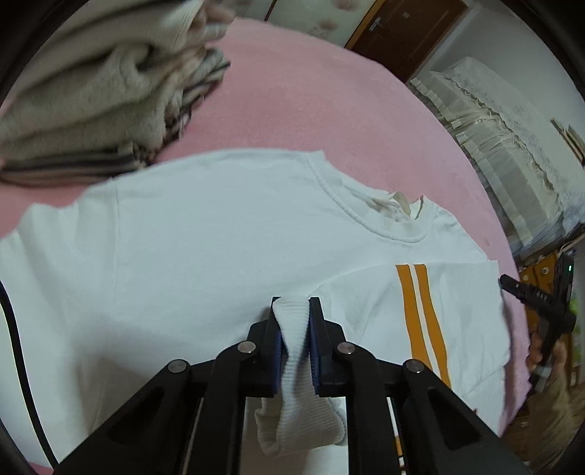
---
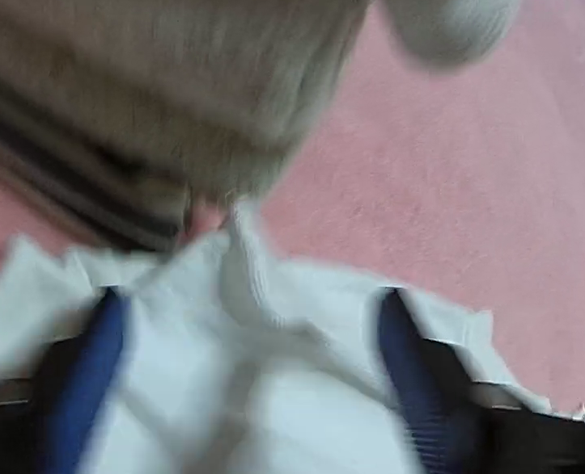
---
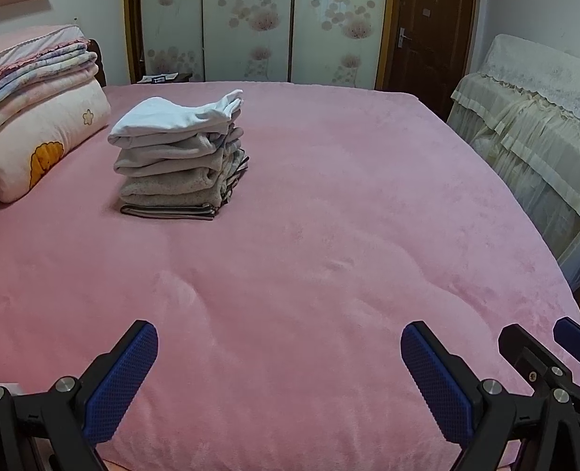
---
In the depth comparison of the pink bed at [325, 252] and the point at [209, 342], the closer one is the point at [209, 342].
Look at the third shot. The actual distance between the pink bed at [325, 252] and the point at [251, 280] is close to 13.8 cm.
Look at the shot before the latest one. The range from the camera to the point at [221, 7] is 8.9 cm.
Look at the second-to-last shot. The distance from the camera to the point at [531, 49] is 46.2 cm.
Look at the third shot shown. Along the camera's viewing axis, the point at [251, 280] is 44.3 cm out.
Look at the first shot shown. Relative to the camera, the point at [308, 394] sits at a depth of 8.4 cm.
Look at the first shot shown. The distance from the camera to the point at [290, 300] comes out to 11.0 cm.
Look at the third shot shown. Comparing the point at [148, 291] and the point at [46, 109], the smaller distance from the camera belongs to the point at [148, 291].
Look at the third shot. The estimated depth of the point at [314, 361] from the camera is 35.0 cm.
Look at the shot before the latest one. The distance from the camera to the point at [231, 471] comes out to 12.5 cm.
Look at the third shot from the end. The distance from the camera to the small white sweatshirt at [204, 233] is 12.3 cm.
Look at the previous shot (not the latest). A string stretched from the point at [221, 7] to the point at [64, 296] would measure 8.4 cm.
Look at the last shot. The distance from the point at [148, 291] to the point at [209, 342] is 14.0 cm.
